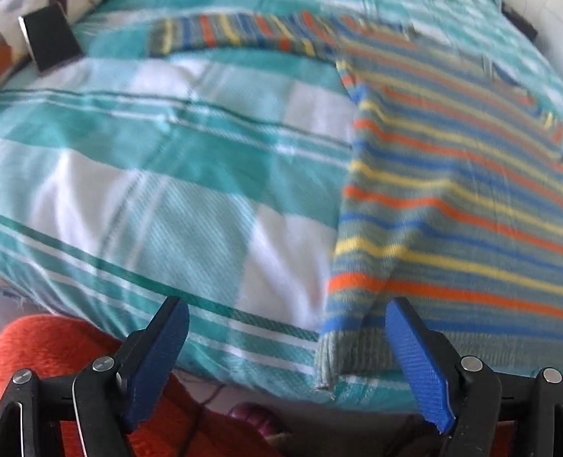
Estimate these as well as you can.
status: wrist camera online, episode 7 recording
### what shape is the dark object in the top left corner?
Flat rectangle

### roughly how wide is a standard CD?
A standard CD is 12 cm across.

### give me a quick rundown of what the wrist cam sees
A striped knit garment with one sleeve stretched out is lying on a teal and white plaid cover. A dark phone-like object sits at the top left, and something red and fuzzy is at the bottom left. Two gripper fingers with dark blue pads show at the bottom edge.

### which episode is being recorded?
Episode 7

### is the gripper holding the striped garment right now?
No, the gripper fingers are open with nothing held between them.

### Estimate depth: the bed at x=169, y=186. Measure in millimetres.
207 millimetres.

